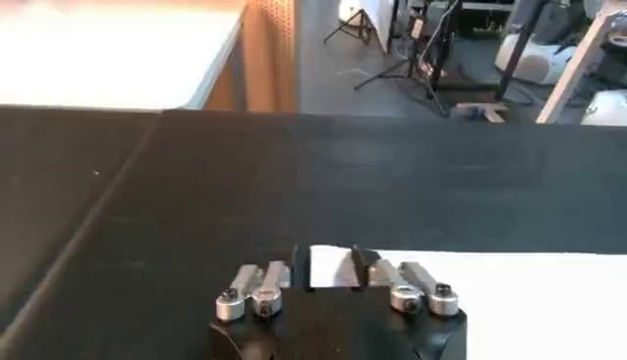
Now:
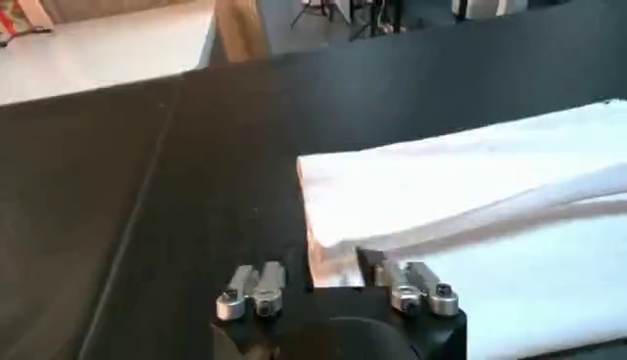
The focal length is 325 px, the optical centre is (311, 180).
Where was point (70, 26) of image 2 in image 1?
out of view
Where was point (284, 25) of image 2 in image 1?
[317, 39]
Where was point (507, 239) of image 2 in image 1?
out of view
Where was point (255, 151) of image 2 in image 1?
out of view
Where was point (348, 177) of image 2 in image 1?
out of view
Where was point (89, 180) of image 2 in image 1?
out of view
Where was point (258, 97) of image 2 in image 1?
[266, 201]
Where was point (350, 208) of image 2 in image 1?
out of view
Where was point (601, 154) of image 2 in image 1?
out of view
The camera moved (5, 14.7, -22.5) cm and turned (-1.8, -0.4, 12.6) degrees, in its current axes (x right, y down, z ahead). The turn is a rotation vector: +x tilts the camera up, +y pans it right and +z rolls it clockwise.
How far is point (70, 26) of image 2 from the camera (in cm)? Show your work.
Same point in image 1: out of view, so can't triangulate
Depth by eye ~ 106.5 cm
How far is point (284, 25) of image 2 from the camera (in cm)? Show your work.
Same point in image 1: (317, 39)
Lens distortion: small
Corrected for the turn = (317, 39) rotated by (1.8, 0.4, -12.6) degrees = (287, 29)
Parallax in y = 29 - 25 = 4 px, too small to triangulate
Depth by eye ~ 343.3 cm
